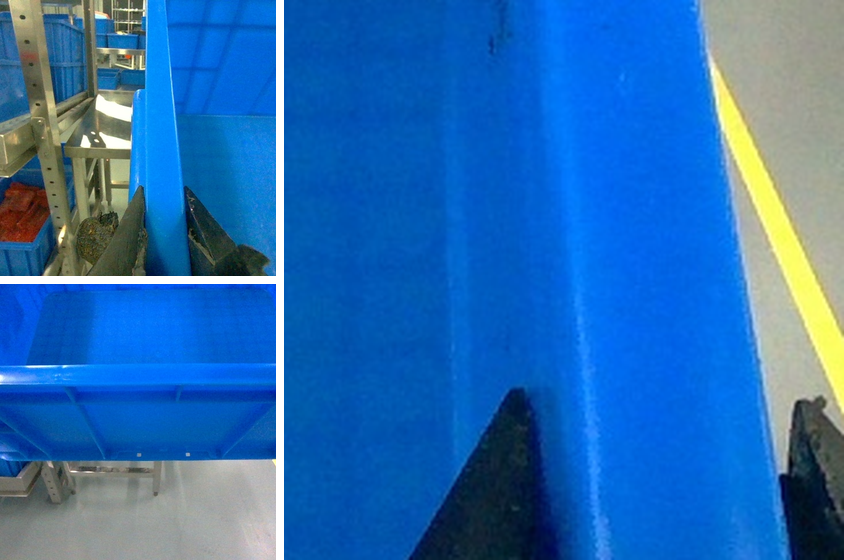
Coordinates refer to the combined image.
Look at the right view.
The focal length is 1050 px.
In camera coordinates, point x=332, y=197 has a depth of 0.246 m.
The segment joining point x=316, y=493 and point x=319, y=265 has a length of 0.051 m.
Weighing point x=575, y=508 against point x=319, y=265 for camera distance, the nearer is point x=575, y=508.
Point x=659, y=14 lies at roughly 0.091 m from the camera.
